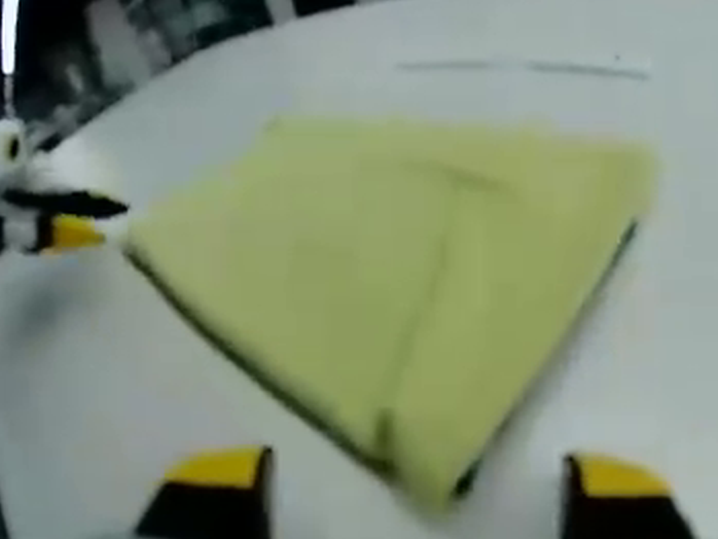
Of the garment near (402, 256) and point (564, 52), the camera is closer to the garment near (402, 256).
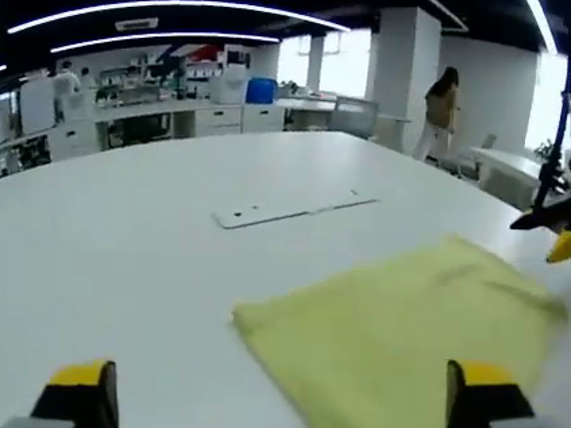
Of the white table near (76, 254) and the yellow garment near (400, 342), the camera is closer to the yellow garment.
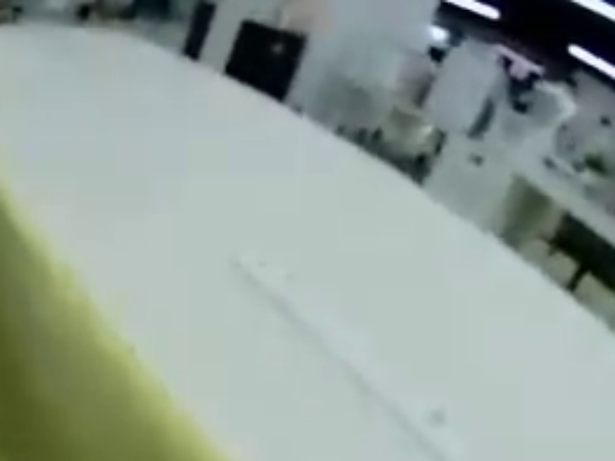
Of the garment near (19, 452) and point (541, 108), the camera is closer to the garment near (19, 452).
